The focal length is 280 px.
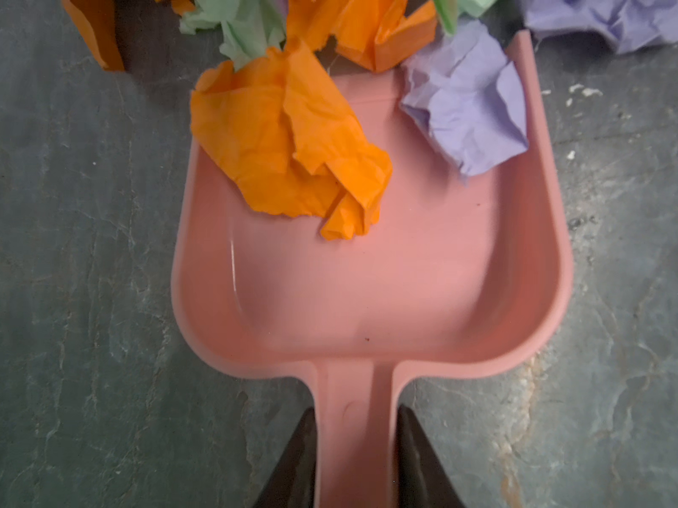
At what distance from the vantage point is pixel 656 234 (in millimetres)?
105

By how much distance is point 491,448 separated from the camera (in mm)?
113

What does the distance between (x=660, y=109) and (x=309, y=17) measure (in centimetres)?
14.7

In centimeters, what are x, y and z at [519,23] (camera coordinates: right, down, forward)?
(8.1, -9.6, 12.3)

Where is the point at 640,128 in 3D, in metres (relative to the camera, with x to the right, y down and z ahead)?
(0.124, -0.049, 0.109)

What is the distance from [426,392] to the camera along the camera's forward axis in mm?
121

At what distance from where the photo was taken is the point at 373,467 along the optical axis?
6.7 centimetres

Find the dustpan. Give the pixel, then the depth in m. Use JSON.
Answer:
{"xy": [373, 286], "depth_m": 0.123}

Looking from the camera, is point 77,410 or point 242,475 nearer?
point 242,475

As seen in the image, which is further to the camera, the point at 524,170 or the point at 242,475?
the point at 242,475

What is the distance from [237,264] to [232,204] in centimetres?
2.7

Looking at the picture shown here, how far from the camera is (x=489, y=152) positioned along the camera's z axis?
0.103 m

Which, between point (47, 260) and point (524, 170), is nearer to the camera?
point (524, 170)

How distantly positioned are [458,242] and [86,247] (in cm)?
19.6

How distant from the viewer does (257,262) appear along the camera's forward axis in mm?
133

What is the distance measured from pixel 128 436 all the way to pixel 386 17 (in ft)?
0.721

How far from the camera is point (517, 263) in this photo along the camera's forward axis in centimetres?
10.8

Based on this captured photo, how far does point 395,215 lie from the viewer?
0.411 ft
